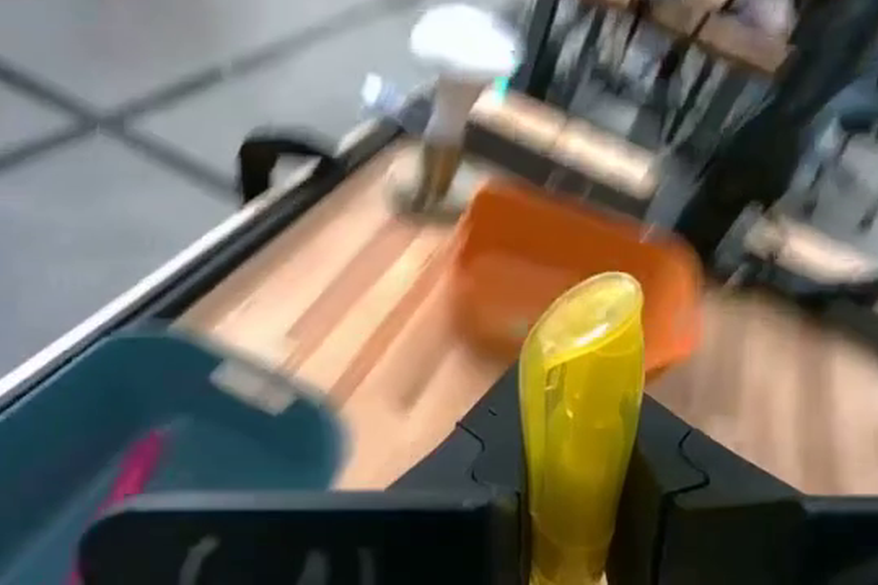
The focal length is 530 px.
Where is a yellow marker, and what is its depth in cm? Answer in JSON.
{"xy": [582, 404], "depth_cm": 6.5}
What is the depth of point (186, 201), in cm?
163.7
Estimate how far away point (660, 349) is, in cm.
41.5
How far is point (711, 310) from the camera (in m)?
0.56
